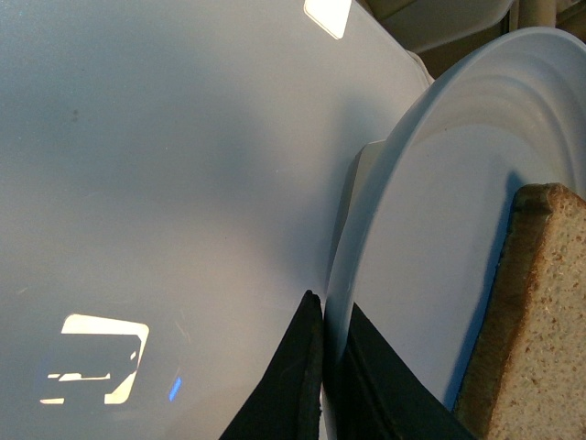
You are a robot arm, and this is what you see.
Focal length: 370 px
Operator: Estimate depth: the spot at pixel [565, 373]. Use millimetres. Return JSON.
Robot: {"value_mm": 149}
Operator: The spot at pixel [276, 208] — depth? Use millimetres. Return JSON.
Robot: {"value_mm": 449}
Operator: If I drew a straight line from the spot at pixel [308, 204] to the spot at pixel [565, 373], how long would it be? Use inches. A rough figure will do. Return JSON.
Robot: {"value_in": 14}
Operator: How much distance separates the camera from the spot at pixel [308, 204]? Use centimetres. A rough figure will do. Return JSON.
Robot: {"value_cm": 48}
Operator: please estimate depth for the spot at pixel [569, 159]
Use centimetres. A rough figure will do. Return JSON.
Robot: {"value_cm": 17}
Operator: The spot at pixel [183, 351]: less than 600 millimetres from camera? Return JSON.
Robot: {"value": true}
